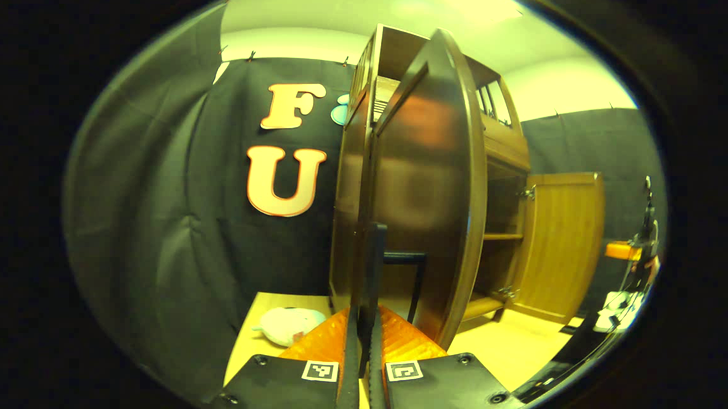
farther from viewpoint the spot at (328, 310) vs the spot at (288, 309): the spot at (328, 310)
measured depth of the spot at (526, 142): 0.510 m
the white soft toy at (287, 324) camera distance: 0.391 m
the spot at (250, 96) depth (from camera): 0.720 m
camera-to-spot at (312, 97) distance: 0.793 m
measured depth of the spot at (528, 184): 0.508 m
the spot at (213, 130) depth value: 0.649 m
